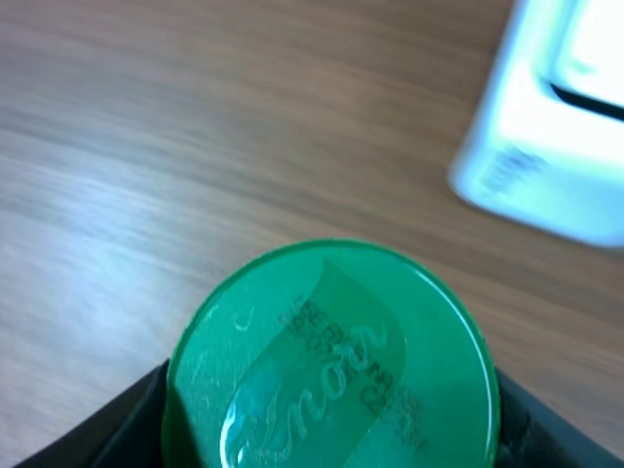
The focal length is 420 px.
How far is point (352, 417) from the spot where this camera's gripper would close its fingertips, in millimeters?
21

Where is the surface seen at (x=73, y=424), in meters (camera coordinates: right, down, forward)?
(-0.104, 0.083, 0.187)

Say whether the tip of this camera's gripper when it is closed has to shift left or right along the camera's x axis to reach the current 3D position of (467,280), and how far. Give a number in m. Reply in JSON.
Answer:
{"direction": "right", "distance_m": 0.074}

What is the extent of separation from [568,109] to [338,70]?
131mm

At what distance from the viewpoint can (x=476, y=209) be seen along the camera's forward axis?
8.65 inches

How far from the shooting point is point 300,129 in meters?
0.237

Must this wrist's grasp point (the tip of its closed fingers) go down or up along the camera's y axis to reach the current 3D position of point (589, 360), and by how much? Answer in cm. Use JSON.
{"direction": "down", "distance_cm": 2.6}

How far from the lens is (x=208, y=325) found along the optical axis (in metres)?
0.081

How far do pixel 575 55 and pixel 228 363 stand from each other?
17.8 centimetres

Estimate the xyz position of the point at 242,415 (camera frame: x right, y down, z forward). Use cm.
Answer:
(-1.2, 3.2, 7.5)

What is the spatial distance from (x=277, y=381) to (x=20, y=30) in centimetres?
29.4

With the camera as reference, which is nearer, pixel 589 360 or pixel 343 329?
pixel 343 329

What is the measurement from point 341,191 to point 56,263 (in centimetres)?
14.7

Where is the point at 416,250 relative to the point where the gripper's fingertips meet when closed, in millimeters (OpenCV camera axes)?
(50, -26, 118)

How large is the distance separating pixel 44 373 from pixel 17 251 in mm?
63

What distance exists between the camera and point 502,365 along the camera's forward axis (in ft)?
0.636

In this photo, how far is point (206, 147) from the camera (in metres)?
0.234

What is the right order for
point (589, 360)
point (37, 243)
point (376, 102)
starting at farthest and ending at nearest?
point (376, 102)
point (37, 243)
point (589, 360)

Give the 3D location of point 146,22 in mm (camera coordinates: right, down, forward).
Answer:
(-102, -131, 263)

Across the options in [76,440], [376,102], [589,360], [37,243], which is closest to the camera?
[76,440]

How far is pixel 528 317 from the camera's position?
20.1 cm

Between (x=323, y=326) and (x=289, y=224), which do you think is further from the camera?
(x=289, y=224)

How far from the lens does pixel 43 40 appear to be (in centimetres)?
25.9

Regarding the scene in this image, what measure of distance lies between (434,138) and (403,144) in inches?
0.73

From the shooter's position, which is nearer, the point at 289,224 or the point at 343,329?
the point at 343,329

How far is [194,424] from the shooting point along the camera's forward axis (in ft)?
0.250

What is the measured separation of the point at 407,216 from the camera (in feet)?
0.719
